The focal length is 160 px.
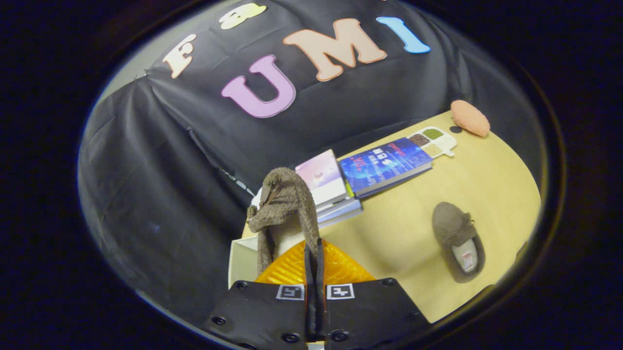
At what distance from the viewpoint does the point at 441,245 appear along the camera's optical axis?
25.3 centimetres

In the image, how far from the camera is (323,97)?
614mm

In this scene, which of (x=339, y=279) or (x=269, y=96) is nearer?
(x=339, y=279)

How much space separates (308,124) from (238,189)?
61.5cm

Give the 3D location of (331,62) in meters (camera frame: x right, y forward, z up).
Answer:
(0.062, 0.476, 0.558)

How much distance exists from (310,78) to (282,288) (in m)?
0.735

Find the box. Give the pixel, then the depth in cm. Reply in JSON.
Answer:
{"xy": [242, 257], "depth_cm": 34.3}

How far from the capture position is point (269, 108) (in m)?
0.646

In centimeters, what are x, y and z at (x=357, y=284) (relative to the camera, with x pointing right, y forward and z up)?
(2.2, 6.7, -6.4)

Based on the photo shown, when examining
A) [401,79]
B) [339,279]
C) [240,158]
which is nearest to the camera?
[339,279]

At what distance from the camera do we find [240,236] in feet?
2.635

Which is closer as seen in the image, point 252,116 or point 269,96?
point 269,96

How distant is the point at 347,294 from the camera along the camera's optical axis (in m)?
0.060

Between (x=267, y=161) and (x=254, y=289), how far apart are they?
84.9cm

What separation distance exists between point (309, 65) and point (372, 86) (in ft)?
0.951

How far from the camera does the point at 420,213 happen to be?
34.6 centimetres

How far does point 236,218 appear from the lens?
2.730 ft

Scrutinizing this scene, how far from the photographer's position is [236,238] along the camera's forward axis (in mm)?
767
